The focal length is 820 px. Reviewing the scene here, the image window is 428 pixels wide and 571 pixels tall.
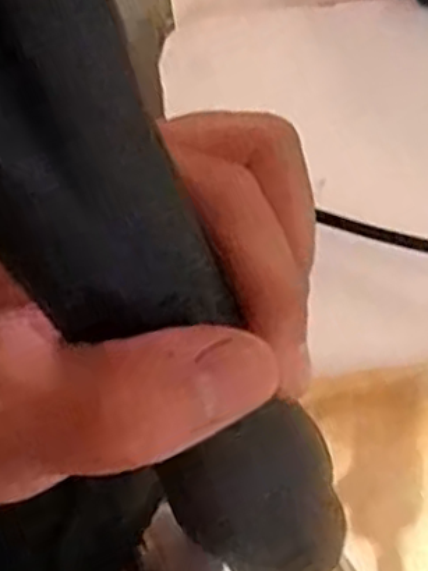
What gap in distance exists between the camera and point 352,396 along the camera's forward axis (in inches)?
12.54

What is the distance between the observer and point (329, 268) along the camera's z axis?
331 millimetres

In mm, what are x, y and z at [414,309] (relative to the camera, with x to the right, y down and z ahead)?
(83, 10, 335)

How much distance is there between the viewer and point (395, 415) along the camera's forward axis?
31.6 centimetres

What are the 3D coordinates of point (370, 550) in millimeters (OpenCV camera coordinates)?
(56, 94, 302)

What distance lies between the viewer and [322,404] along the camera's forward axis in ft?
1.047

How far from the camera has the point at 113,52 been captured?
0.542 feet

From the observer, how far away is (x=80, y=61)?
16.4 cm

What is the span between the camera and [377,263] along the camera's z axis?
1.107 ft

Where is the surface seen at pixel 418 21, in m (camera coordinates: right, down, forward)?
(0.103, -0.133, 0.395)

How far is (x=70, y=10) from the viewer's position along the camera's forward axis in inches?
5.99

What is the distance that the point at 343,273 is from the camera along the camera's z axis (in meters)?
0.332
